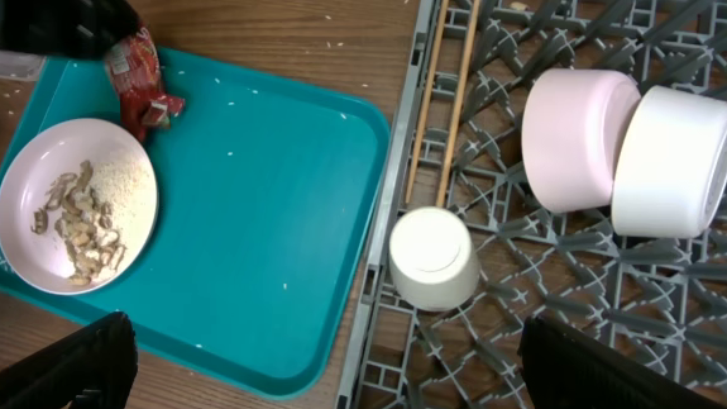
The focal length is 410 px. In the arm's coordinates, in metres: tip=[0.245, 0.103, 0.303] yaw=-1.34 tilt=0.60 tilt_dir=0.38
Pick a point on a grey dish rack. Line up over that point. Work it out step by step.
Grey dish rack: pixel (642, 290)
Where the gripper would land: (360, 278)
Error right in the picture ≈ 0.247 m
Error up in the picture ≈ -0.014 m
Picture right, in the arm's axes = (cos(yaw), sin(yaw)) = (cos(-1.34), sin(-1.34)) = (0.229, -0.973)
Picture up, in the arm's axes = (-sin(yaw), cos(yaw)) = (0.973, 0.229)
Move = error right × picture right + error up × picture up = 0.247 × (0.229, -0.973) + (-0.014) × (0.973, 0.229) = (0.043, -0.244) m
Goal = tip + move = (0.245, 0.103) + (0.043, -0.244) = (0.288, -0.141) m
Length of the move = √(0.043² + (-0.244)²) = 0.248 m
Lined up to begin with (within 0.02 m)? 0.248 ≥ 0.02, so no
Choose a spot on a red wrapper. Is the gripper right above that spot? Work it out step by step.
Red wrapper: pixel (148, 106)
Where the gripper would land: (360, 278)
Error right in the picture ≈ -0.222 m
Error up in the picture ≈ 0.169 m
Picture right, in the arm's axes = (cos(yaw), sin(yaw)) = (cos(-1.34), sin(-1.34)) = (0.229, -0.973)
Picture up, in the arm's axes = (-sin(yaw), cos(yaw)) = (0.973, 0.229)
Move = error right × picture right + error up × picture up = -0.222 × (0.229, -0.973) + 0.169 × (0.973, 0.229) = (0.114, 0.255) m
Goal = tip + move = (0.245, 0.103) + (0.114, 0.255) = (0.359, 0.358) m
Length of the move = √(0.114² + 0.255²) = 0.279 m
Lined up (within 0.02 m)? 0.279 ≥ 0.02, so no
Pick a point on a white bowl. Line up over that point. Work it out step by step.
White bowl: pixel (84, 138)
Where the gripper would land: (360, 278)
Error right in the picture ≈ -0.302 m
Error up in the picture ≈ 0.141 m
Picture right, in the arm's axes = (cos(yaw), sin(yaw)) = (cos(-1.34), sin(-1.34)) = (0.229, -0.973)
Picture up, in the arm's axes = (-sin(yaw), cos(yaw)) = (0.973, 0.229)
Move = error right × picture right + error up × picture up = -0.302 × (0.229, -0.973) + 0.141 × (0.973, 0.229) = (0.068, 0.326) m
Goal = tip + move = (0.245, 0.103) + (0.068, 0.326) = (0.313, 0.429) m
Length of the move = √(0.068² + 0.326²) = 0.333 m
Lined up to begin with (within 0.02 m)? 0.333 ≥ 0.02, so no
